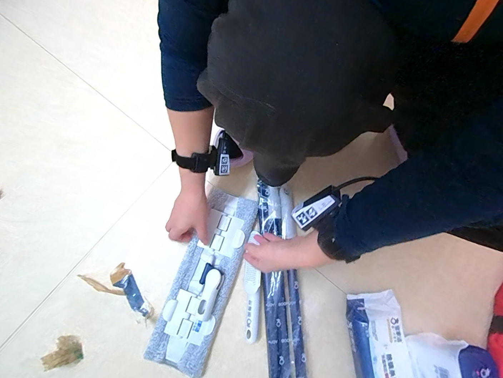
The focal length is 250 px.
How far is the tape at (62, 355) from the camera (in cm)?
47.7
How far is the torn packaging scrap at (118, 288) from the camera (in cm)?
52.1
